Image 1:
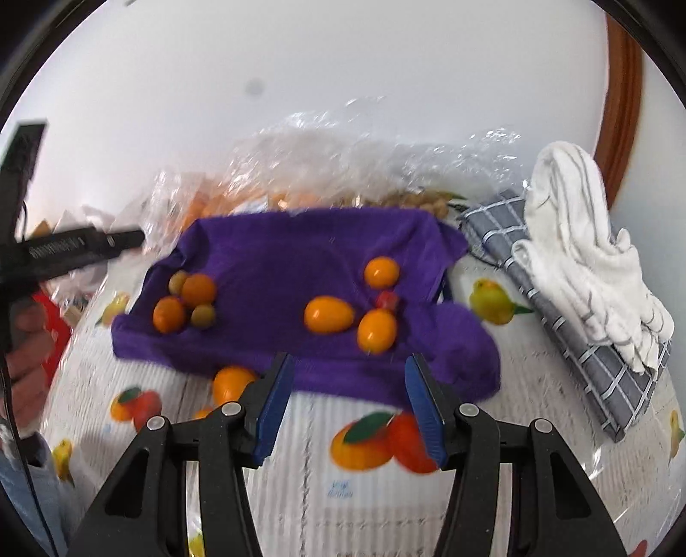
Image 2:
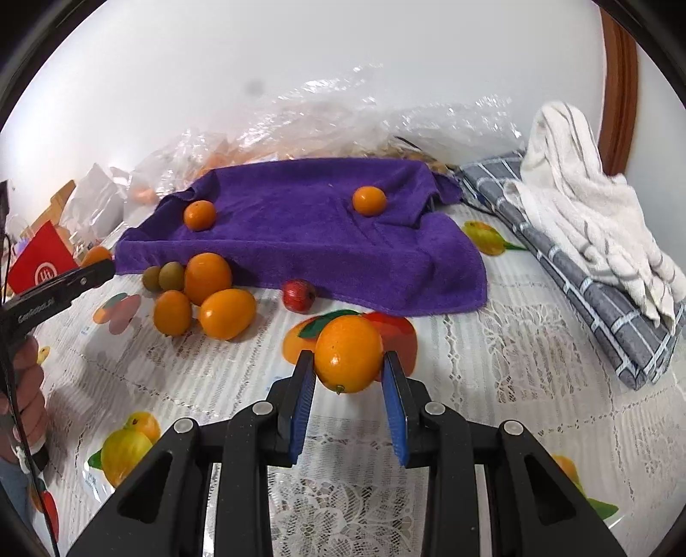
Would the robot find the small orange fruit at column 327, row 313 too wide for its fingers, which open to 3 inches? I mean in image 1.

no

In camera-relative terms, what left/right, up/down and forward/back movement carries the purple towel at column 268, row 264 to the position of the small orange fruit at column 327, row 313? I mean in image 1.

3.0 inches to the right, 2.0 inches down, 3.3 inches back

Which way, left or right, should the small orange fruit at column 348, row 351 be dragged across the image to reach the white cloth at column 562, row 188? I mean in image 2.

right

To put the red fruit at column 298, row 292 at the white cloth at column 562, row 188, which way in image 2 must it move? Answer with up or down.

up

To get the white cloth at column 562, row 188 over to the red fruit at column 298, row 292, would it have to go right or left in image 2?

left

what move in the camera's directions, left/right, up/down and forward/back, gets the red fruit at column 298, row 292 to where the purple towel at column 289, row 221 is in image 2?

1.2 inches to the left, 2.9 inches up, 3.7 inches forward

